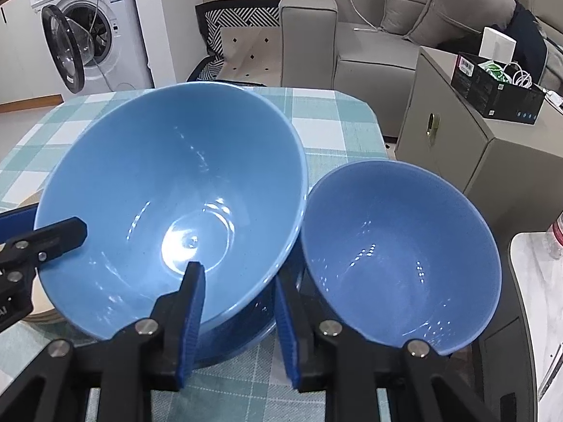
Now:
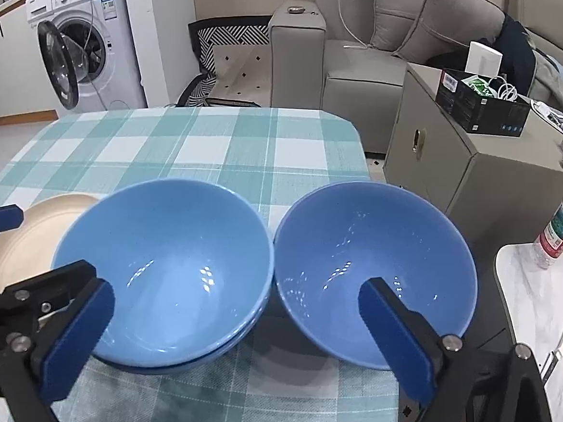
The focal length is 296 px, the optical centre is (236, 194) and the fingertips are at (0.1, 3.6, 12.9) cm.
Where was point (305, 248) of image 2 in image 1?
[328, 229]
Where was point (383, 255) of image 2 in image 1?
[407, 239]
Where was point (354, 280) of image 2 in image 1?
[379, 263]
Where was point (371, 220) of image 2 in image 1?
[394, 202]
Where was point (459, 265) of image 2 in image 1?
[482, 251]
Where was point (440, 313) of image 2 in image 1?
[461, 299]
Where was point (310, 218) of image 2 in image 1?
[333, 199]
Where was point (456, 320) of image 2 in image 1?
[480, 308]
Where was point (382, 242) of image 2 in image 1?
[405, 226]
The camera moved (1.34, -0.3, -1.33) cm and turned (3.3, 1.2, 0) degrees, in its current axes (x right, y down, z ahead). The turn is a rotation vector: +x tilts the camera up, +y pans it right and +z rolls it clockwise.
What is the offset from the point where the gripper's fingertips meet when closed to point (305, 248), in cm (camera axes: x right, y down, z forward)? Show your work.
Same point in image 1: (328, 229)
Lens distortion: too large to triangulate
Depth by eye ≈ 24.8 cm
Right of the camera = (x − centre x) × depth ÷ focal length = (305 − 236) × 24.8 ÷ 296 = 5.8 cm
Down from the camera = (y − centre y) × depth ÷ focal length = (248 − 194) × 24.8 ÷ 296 = 4.5 cm
Offset = (right, down, depth) − fingertips = (5.8, 4.5, 24.8) − (0.1, 3.6, 12.9) = (5.7, 0.9, 11.9) cm
Between the fingers? no
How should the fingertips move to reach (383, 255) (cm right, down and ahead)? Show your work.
Same point in image 1: (407, 239)
Lens distortion: too large to triangulate
Depth by eye ≈ 25.7 cm
Right of the camera ≈ 14.3 cm
Down from the camera ≈ 5.9 cm
Offset = (right, down, depth) − fingertips = (14.3, 5.9, 25.7) − (0.1, 3.6, 12.9) = (14.2, 2.3, 12.8) cm
Between the fingers? no
